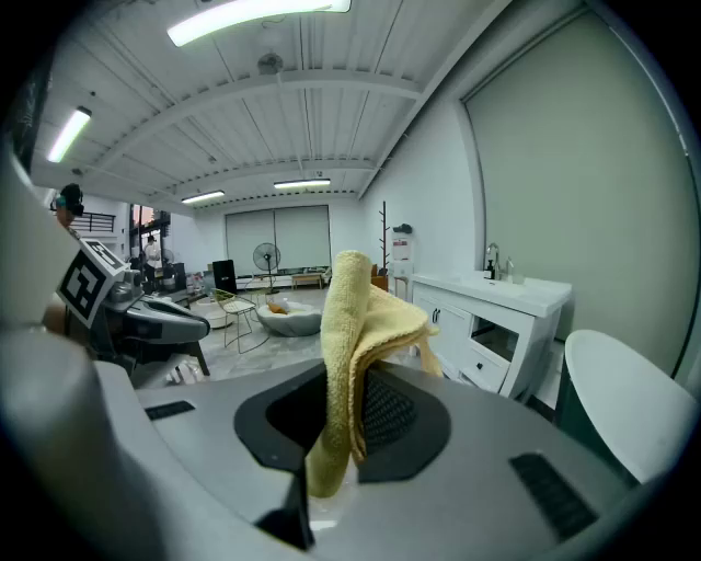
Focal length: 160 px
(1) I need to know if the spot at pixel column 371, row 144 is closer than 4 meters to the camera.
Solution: yes
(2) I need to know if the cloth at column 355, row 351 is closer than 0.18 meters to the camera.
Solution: yes
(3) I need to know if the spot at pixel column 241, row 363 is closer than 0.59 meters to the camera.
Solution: no
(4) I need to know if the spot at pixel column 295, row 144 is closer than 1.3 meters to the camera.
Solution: no
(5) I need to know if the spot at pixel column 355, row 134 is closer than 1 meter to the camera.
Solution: no
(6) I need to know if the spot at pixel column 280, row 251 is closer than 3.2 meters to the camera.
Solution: no
